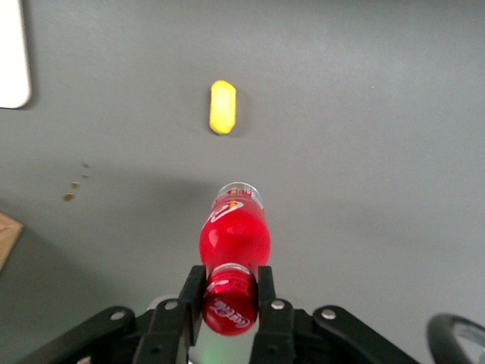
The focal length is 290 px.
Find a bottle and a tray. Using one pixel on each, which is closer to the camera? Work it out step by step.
Bottle: pixel (235, 234), depth ≈ 17.8 cm
Tray: pixel (12, 53), depth ≈ 46.3 cm
Compare the depths: 17.8 < 46.3
Answer: bottle
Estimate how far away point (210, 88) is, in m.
0.484
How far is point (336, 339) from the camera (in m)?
0.091
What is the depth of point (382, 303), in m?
0.598
